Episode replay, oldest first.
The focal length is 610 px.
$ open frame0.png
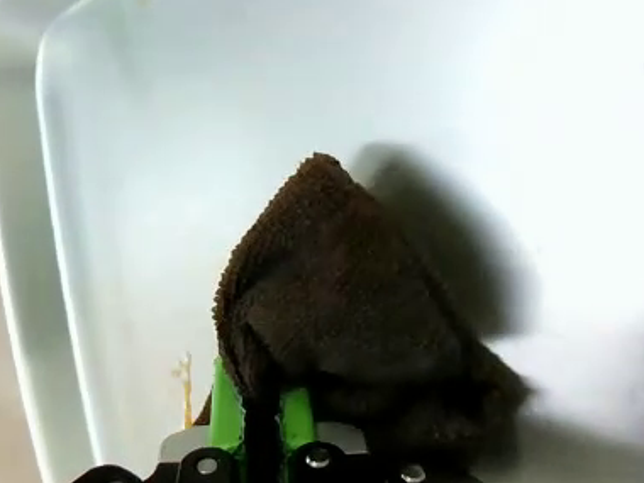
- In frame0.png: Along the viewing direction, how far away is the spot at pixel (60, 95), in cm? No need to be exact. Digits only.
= 24
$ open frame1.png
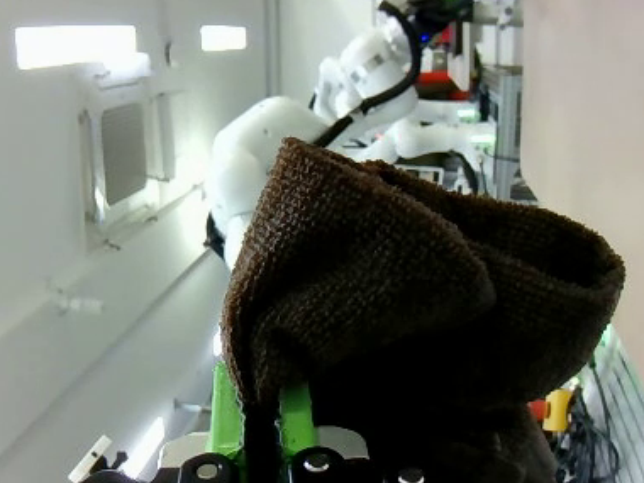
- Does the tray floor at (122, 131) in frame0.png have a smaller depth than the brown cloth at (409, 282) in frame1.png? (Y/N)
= N
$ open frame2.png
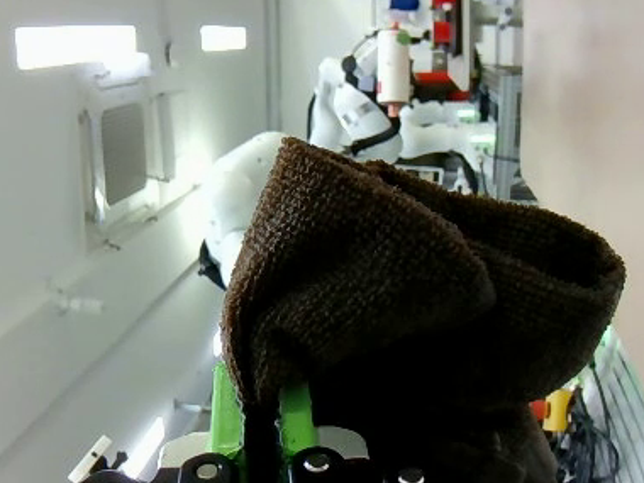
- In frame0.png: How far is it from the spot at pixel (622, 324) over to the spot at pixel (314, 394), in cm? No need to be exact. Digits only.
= 6
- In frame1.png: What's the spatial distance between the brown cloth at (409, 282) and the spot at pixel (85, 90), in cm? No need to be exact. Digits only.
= 308
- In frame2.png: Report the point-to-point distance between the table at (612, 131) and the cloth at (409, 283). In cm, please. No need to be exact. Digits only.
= 51
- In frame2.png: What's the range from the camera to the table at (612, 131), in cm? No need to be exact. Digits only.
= 54
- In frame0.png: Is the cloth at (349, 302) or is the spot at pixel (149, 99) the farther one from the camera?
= spot at pixel (149, 99)
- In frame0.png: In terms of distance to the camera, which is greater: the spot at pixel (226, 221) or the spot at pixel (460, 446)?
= spot at pixel (226, 221)
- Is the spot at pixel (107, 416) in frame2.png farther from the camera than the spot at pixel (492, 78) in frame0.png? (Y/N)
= Y
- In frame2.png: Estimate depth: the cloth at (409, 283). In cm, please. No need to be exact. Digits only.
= 12
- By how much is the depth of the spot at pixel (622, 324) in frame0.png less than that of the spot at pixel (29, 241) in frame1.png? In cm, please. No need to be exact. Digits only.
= 239
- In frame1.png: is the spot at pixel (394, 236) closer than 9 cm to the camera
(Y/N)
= N
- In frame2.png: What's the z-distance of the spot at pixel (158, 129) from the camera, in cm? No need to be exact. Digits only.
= 362
